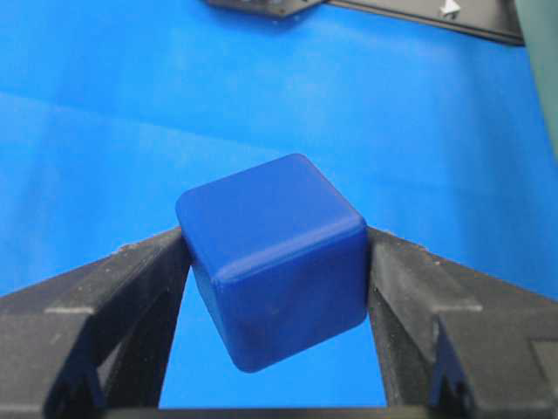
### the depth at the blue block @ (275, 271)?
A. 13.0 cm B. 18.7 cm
A. 13.0 cm

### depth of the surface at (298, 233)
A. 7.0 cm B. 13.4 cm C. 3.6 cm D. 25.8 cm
B. 13.4 cm

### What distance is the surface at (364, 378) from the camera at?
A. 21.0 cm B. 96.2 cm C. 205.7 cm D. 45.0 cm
D. 45.0 cm

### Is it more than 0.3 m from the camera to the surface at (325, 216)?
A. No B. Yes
A. No

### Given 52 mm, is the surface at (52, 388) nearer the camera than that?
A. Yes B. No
B. No

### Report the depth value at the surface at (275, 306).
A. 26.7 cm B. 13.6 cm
B. 13.6 cm

